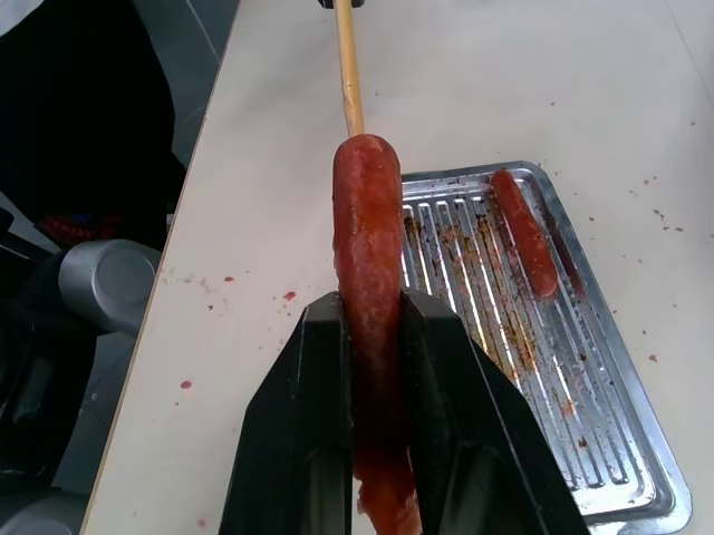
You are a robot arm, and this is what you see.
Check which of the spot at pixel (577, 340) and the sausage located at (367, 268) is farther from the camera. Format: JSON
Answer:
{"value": "spot at pixel (577, 340)"}
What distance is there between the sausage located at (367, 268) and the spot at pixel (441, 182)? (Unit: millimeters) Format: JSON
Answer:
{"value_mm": 225}
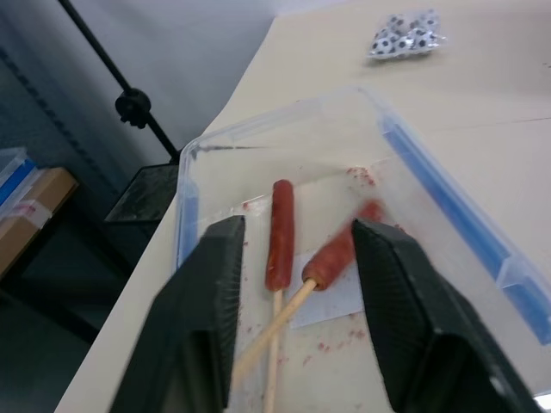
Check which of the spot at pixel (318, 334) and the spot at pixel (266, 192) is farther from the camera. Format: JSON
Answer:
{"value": "spot at pixel (266, 192)"}
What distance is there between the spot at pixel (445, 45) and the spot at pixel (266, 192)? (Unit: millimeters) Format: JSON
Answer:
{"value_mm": 275}
